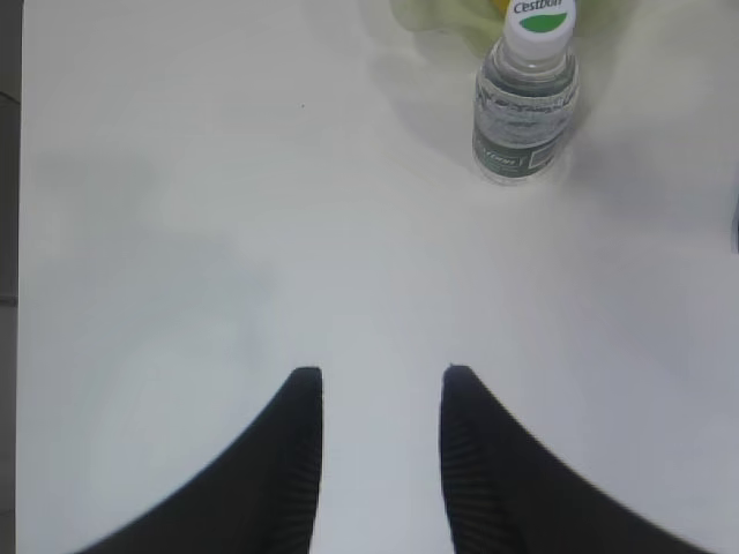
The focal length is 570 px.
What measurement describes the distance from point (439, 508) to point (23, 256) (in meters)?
0.400

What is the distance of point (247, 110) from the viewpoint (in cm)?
48.3

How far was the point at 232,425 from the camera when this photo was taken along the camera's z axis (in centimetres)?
43.1

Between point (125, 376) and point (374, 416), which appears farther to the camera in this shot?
point (125, 376)

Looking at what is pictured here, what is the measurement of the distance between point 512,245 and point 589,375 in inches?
4.14

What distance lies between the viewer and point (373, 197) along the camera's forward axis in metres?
0.447

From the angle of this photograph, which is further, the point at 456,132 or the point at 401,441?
the point at 456,132

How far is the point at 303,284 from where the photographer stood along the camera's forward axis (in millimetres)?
443

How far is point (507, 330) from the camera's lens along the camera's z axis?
0.408 meters

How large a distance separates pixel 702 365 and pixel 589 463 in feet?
0.327

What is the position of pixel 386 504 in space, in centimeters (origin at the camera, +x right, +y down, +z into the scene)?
(1.2, 17.2, 40.0)

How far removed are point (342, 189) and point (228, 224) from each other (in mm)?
99

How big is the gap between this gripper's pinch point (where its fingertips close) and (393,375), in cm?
30.1

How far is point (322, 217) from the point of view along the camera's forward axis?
45.1 centimetres

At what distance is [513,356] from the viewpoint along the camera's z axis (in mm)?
404

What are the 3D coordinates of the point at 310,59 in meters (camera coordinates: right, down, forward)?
(-0.050, -0.169, 0.483)

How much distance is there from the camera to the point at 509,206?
42.7cm

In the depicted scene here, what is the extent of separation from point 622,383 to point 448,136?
0.720 feet

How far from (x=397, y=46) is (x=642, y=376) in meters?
0.313

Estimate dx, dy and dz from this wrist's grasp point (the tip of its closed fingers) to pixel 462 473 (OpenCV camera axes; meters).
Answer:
(0.014, 0.005, -0.024)

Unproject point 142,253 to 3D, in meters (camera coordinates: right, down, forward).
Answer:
(-0.188, -0.005, 0.474)

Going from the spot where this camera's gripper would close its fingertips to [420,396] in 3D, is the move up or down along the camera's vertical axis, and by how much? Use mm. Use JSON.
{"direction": "down", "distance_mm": 67}

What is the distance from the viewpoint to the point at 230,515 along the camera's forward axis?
0.068 meters

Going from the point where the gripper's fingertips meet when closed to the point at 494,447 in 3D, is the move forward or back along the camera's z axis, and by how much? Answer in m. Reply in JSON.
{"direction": "back", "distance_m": 0.035}
